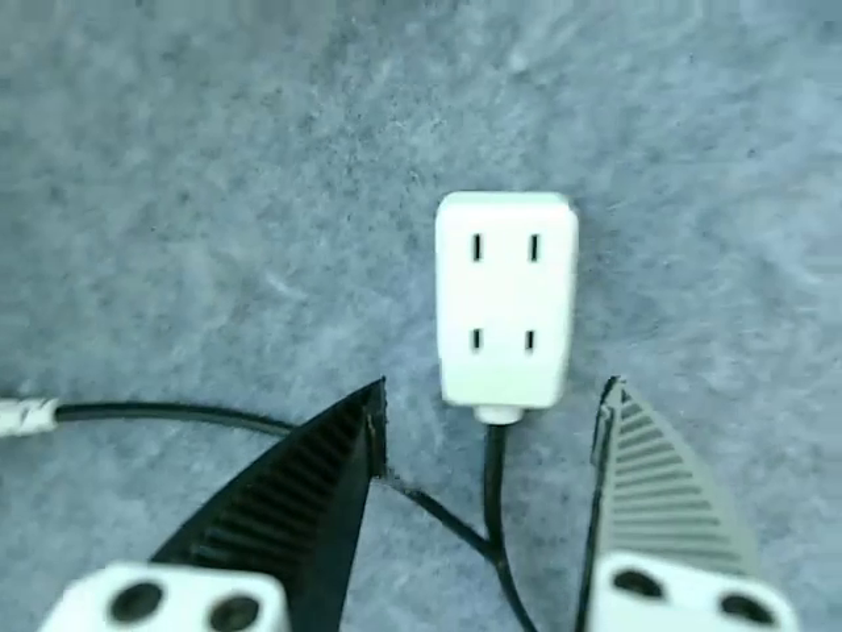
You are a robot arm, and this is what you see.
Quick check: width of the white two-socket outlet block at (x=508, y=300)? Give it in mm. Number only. 31
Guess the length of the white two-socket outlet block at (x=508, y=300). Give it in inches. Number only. 2.0
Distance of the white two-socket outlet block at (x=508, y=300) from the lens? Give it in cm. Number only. 13.2
